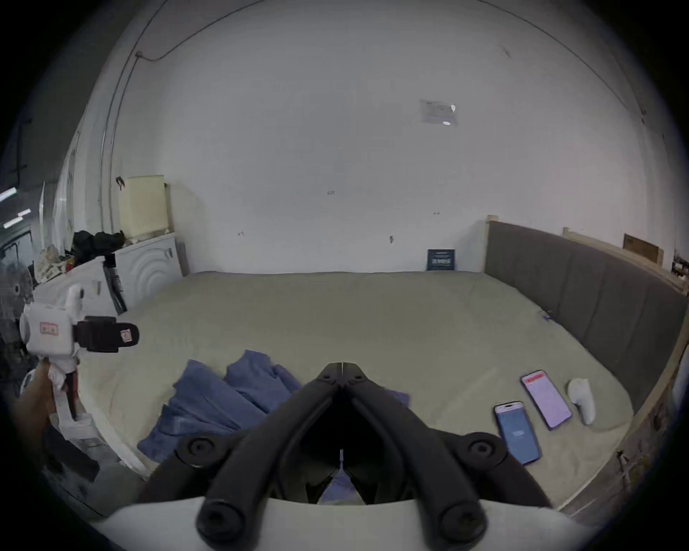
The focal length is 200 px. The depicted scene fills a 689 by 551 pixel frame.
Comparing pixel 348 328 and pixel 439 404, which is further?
pixel 348 328

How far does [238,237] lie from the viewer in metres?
1.255

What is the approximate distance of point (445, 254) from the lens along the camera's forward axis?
1.138 metres

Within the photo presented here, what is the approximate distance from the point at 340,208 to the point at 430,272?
62.9 cm

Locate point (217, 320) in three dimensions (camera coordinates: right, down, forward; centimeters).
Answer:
(-47.9, 16.9, 66.1)

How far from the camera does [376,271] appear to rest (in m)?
1.220

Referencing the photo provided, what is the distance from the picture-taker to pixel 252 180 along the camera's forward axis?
3.675 feet

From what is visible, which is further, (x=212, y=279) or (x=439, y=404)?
(x=212, y=279)

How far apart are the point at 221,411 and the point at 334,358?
0.294 metres

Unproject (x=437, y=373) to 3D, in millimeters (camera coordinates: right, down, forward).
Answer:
(213, 225, 403)

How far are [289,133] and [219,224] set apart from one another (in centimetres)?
77.7

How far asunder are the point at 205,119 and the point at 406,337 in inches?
72.75

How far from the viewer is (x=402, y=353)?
48.4 centimetres

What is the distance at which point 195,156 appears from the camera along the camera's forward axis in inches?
42.72

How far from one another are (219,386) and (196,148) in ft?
5.380

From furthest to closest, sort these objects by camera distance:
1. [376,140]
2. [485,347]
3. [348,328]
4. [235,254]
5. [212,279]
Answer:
[235,254], [212,279], [376,140], [348,328], [485,347]

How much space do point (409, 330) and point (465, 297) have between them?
0.347 m

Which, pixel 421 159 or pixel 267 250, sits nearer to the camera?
pixel 421 159

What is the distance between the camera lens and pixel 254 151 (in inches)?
41.52

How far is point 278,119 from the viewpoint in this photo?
3.200 ft

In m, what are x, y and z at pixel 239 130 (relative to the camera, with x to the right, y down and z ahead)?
(-0.696, -0.967, 1.007)

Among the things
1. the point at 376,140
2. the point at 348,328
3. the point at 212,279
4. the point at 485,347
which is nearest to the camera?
the point at 485,347

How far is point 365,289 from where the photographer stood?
3.013ft
